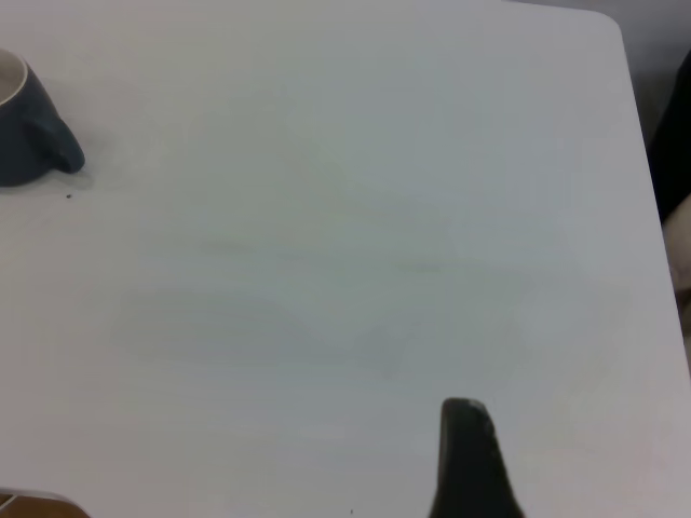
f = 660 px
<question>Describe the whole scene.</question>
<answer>A mostly bare white tabletop fills the view, with a dark grey mug partly cut off at the left edge. A black gripper finger reaches in from the bottom, and a brown object shows in the bottom left corner. Beyond the table's right edge there are dark and beige shapes that are hard to make out.</answer>
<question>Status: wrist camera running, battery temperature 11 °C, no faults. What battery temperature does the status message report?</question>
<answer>The status message reports a battery temperature of 11 °C.</answer>
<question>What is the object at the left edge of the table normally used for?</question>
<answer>It is normally used for holding drinks such as coffee or tea.</answer>
<question>Which is nearest the camera out of the grey cup at 27,135 and pixel 245,98?</question>
<answer>the grey cup at 27,135</answer>
<question>Along the viewing direction, how far away is pixel 362,69?</question>
<answer>about 66 cm</answer>
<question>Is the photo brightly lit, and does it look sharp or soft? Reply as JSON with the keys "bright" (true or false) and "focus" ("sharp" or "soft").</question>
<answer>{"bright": true, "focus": "soft"}</answer>
